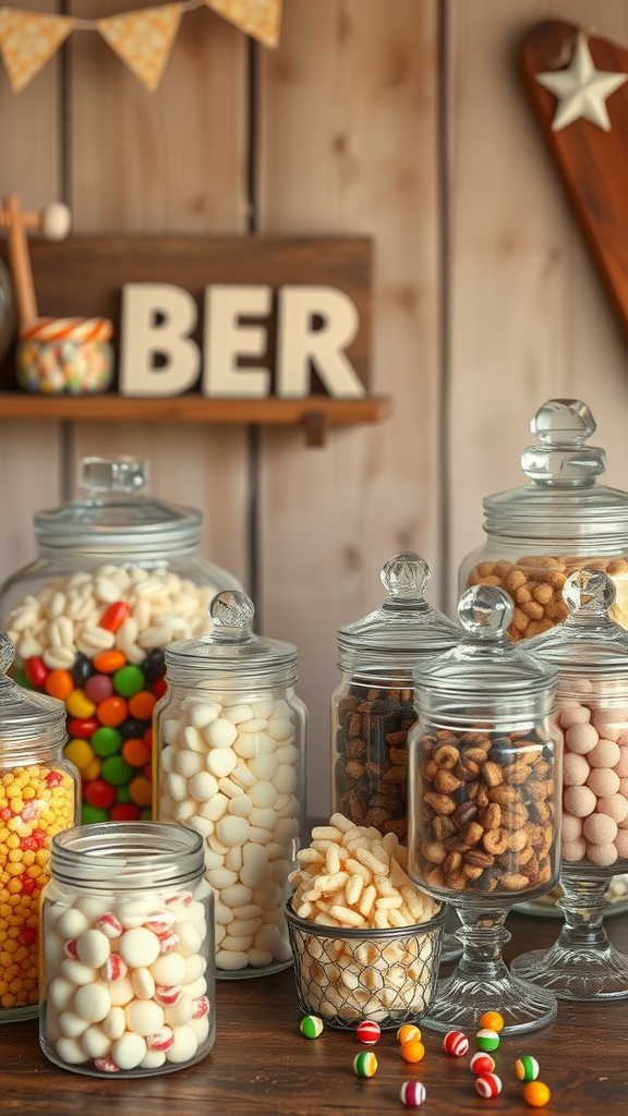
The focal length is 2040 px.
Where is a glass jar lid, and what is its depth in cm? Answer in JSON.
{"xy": [117, 512], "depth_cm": 156.7}
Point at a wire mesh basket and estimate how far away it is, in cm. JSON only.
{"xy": [365, 970], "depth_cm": 128.3}
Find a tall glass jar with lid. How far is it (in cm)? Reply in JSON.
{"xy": [236, 778], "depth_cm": 138.2}
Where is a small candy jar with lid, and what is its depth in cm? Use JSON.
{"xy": [485, 807], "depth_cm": 125.3}
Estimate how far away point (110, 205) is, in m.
1.816
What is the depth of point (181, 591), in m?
1.536
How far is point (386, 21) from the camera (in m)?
1.785
